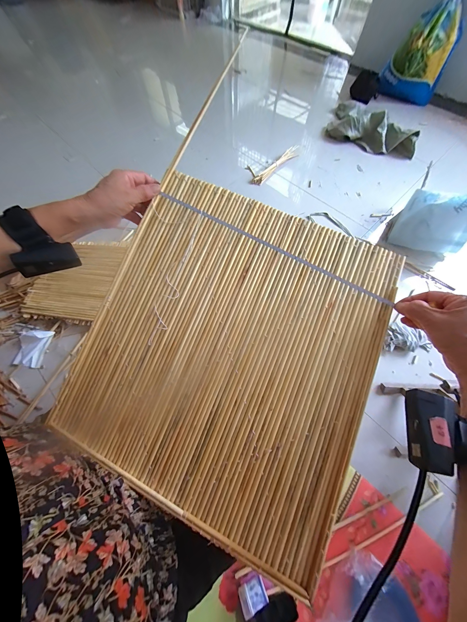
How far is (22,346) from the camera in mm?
769

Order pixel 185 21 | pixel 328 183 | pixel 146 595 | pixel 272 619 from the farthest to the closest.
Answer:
pixel 185 21 > pixel 328 183 > pixel 272 619 > pixel 146 595

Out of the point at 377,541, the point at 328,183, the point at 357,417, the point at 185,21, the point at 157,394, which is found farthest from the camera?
the point at 185,21

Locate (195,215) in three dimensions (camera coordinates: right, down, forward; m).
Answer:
(-0.069, -0.171, 0.353)

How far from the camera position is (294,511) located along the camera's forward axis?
25.9cm

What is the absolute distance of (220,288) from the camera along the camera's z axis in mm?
335

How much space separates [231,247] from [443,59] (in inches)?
85.11

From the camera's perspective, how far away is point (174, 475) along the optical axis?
0.286 m

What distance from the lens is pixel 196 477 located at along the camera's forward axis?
282 millimetres

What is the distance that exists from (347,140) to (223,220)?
1478 mm

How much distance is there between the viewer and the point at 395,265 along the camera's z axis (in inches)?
12.89

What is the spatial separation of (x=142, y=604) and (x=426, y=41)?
2.506m

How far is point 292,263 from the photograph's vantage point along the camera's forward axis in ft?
1.087

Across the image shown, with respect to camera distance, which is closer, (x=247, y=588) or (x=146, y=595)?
(x=146, y=595)

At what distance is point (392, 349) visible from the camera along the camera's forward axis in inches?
30.35

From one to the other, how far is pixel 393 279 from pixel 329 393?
21.3cm

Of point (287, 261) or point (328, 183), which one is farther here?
point (328, 183)

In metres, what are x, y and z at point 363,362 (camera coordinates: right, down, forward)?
(0.193, 0.076, 0.293)

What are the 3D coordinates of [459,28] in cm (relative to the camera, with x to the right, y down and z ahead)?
(134.8, -168.2, 117.4)

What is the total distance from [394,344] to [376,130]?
1.294 meters

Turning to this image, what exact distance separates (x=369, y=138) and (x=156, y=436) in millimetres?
1810

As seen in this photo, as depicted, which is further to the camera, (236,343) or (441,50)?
(441,50)

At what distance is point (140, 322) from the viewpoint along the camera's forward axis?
1.100 feet
